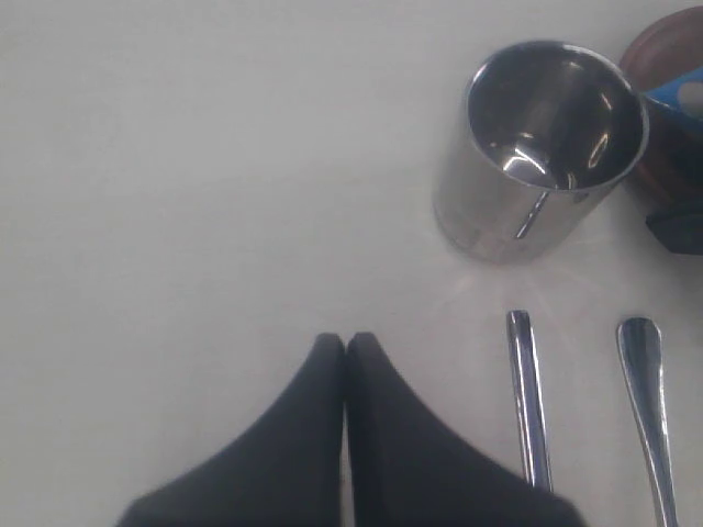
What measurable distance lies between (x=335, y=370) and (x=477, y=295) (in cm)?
18.3

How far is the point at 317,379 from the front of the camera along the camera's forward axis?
9.3 centimetres

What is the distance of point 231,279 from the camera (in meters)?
0.271

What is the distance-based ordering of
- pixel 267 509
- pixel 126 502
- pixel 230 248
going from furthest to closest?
pixel 230 248 > pixel 126 502 > pixel 267 509

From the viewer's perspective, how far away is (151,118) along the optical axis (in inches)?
12.22

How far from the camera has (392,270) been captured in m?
0.274

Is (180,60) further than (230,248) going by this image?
Yes

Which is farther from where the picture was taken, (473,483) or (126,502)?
(126,502)

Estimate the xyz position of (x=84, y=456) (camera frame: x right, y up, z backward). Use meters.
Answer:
(-0.115, -0.094, -0.237)

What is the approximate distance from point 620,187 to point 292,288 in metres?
0.183

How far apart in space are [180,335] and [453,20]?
0.249 m

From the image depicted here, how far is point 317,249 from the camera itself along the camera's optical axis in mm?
278

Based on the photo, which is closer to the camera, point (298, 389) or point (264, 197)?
point (298, 389)

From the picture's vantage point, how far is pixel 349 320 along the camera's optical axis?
0.861 ft

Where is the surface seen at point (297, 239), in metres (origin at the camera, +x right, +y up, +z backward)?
(-0.027, 0.000, -0.280)

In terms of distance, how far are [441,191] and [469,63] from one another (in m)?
0.105

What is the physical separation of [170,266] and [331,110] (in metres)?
0.126

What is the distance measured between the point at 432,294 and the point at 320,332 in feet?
0.191

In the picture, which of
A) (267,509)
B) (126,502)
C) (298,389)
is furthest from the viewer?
(126,502)

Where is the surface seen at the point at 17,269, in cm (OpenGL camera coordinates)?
(-16.5, -1.5, -27.2)

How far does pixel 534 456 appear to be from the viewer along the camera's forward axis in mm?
235

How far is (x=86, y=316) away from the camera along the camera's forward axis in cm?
26.2

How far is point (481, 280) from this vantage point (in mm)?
272
